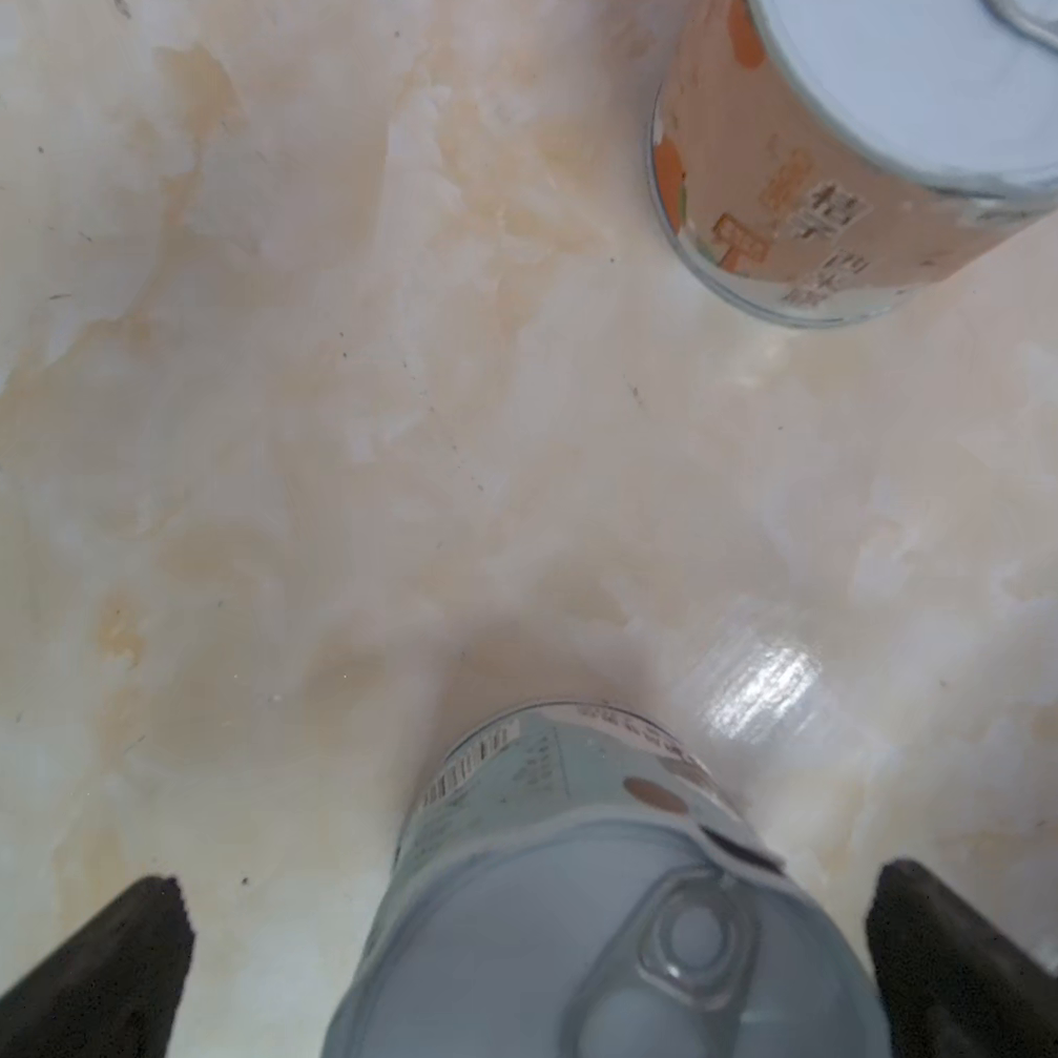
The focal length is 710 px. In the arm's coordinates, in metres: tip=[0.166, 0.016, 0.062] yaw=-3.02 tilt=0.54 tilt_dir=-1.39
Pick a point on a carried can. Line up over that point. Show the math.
Carried can: pixel (605, 995)
Going straight down, the gripper lands at: (517, 905)
Error right in the image ~ 0.012 m
Error up in the image ~ -0.010 m
Image right, in the arm's axes = (cos(yaw), sin(yaw)) = (cos(-3.02), sin(-3.02)) = (-0.993, -0.121)
Image up, in the arm's axes = (-sin(yaw), cos(yaw)) = (0.121, -0.993)
Move = error right * image right + error up * image up = 0.012 * (-0.993, -0.121) + (-0.010) * (0.121, -0.993) = (-0.013, 0.008) m
New position = tip + move = (0.166, 0.016) + (-0.013, 0.008) = (0.153, 0.024) m
Length of the move = sqrt((-0.013)**2 + 0.008**2) = 0.015 m
Already lined up (within 0.02 m)? 0.015 < 0.02, so yes
